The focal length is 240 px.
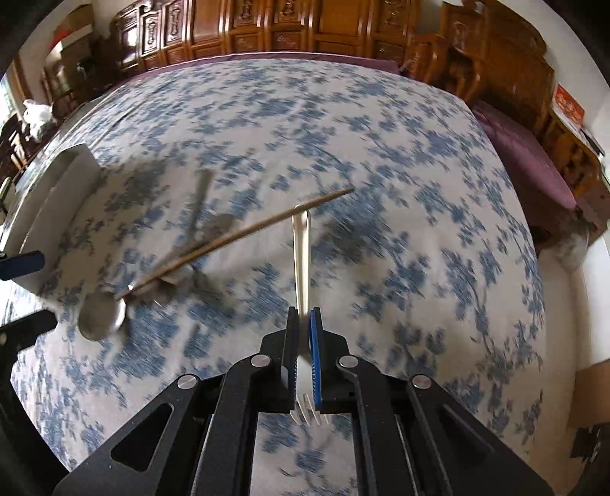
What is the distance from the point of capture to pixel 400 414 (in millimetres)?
63

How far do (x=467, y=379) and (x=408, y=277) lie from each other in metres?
0.10

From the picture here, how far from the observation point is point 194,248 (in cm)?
17.1

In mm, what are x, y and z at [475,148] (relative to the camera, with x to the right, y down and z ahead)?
(259, -164, 255)

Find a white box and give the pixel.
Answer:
(53, 198)

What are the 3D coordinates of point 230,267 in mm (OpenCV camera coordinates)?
(-53, 7, 164)

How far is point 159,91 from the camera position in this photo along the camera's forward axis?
0.36 metres

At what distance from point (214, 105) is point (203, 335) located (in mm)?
324

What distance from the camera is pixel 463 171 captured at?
0.22m

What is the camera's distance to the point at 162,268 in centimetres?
16.2

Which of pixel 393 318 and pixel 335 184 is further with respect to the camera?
pixel 335 184

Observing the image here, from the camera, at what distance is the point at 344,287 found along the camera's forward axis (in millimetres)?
158

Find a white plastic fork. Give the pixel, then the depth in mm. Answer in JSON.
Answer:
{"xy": [301, 263], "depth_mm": 143}

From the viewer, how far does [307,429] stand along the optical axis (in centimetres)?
11.4

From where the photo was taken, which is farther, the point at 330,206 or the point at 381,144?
the point at 381,144

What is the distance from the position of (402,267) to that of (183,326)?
163 millimetres

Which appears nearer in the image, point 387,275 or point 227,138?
point 387,275

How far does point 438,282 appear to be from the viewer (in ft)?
0.52

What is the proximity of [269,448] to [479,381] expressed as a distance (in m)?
0.16
